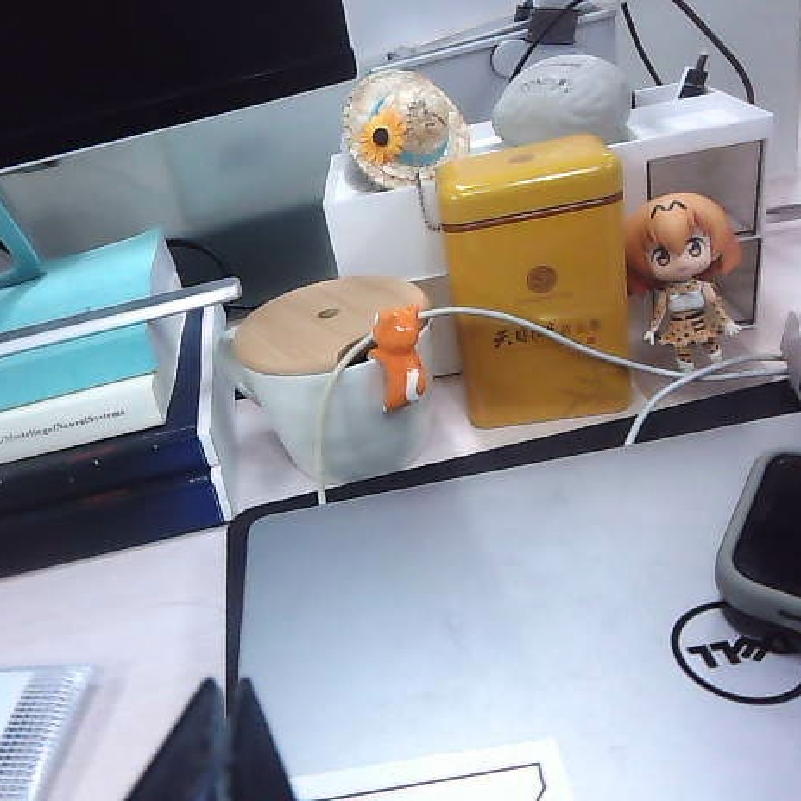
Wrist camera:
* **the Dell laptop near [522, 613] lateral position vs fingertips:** Right: 0.081 meters
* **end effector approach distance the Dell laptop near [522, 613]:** 0.131 meters
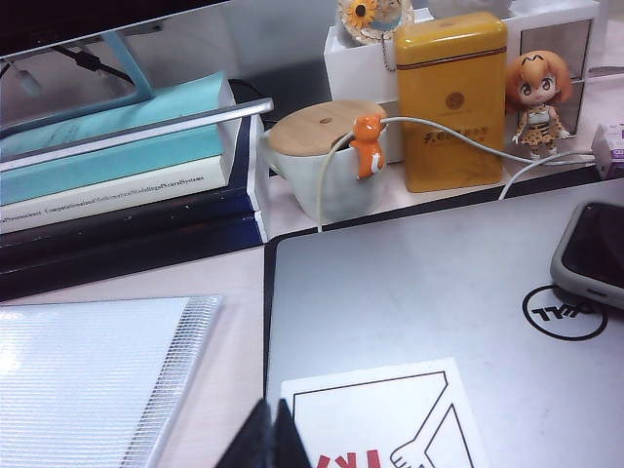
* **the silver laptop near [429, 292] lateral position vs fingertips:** Right: 0.073 meters
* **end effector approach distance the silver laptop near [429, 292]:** 0.148 meters
